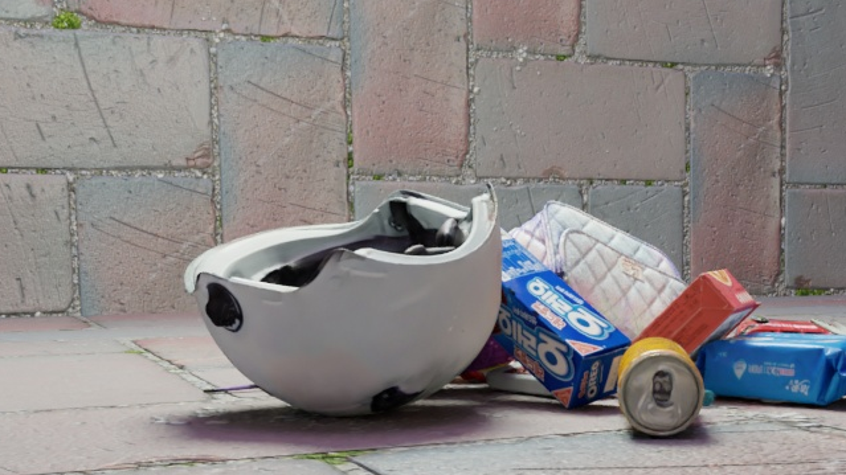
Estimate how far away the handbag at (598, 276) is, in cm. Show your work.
Edge pixels: (543, 207), (665, 309)
Real size ≈ 14.9 cm
Apparent size = sqrt((665 - 543)^2 + (309 - 207)^2) = 159 px
Focal length ≈ 1210 px
Depth = focal length * real size / apparent size = 1210 * 14.9 / 159 = 113.4 cm
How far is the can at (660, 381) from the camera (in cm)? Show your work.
Edge pixels: (660, 337), (660, 437)
Real size ≈ 7.2 cm
Apparent size = 437 - 337 = 100 px
Depth = focal length * real size / apparent size = 1210 * 7.2 / 100 = 87.1 cm
